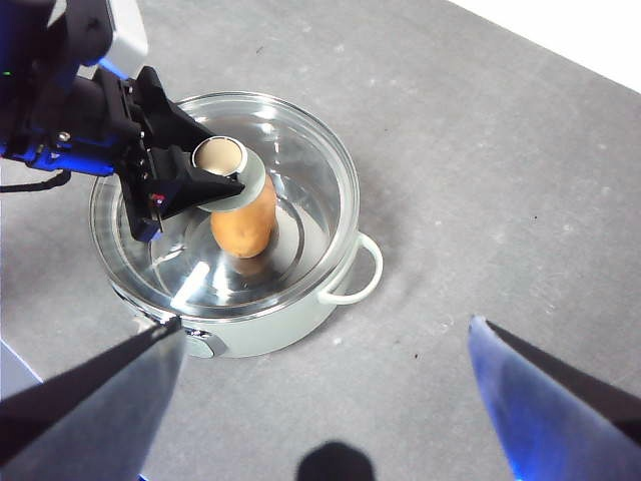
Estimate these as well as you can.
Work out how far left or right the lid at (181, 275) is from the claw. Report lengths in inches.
Left by 6.1 in.
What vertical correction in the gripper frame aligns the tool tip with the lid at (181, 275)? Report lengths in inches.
Down by 5.4 in.
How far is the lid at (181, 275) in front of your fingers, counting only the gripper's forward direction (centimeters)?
31.9 cm.
